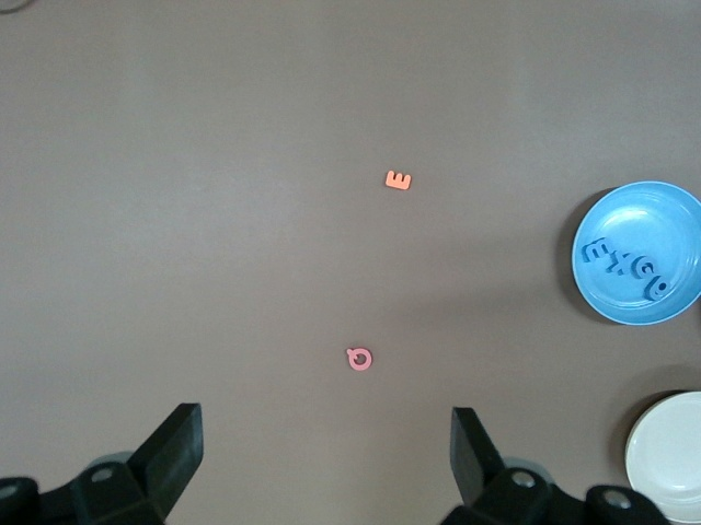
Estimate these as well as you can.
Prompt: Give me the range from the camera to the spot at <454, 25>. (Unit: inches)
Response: Looks like 22.5 inches.

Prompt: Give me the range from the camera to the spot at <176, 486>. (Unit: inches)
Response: Looks like 5.1 inches.

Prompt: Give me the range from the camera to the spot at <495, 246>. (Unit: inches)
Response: Looks like 23.7 inches.

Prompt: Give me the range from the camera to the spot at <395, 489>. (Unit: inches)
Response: Looks like 25.1 inches.

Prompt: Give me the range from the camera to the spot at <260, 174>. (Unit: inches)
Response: Looks like 23.2 inches.

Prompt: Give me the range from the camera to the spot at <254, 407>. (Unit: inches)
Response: Looks like 24.6 inches.

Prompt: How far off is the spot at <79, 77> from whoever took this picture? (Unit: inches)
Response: That's 22.7 inches.

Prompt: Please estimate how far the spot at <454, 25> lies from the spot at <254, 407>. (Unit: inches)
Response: Approximately 23.9 inches.

